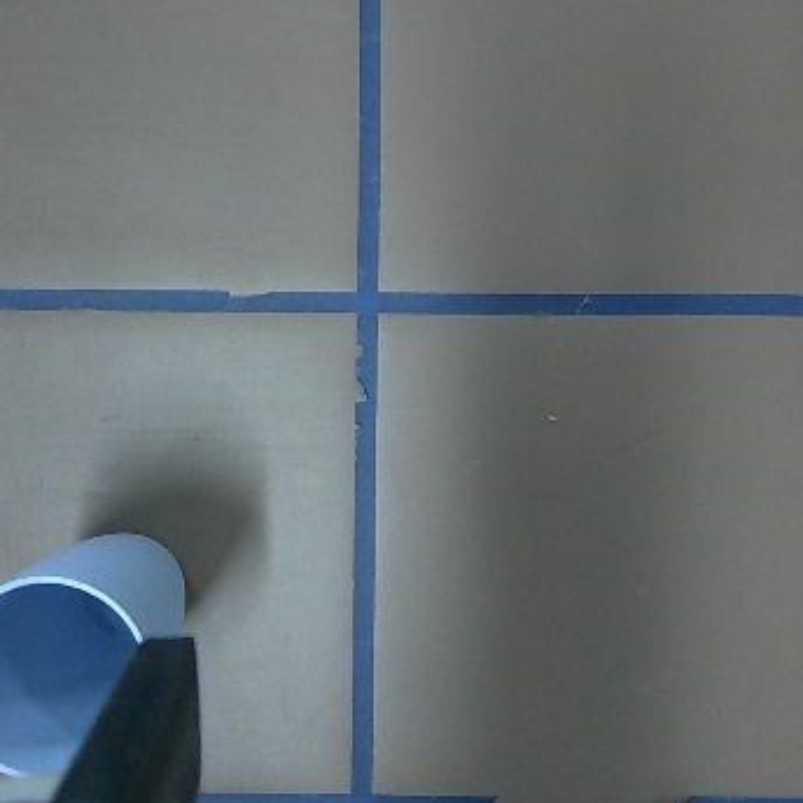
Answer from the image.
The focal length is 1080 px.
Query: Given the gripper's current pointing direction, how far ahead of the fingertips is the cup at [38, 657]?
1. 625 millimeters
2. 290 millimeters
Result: 2
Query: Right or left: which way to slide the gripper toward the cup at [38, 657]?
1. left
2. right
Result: 1
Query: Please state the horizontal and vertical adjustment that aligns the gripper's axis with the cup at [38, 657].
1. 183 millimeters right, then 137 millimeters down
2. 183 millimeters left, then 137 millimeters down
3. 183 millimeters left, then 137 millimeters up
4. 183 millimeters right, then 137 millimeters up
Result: 2
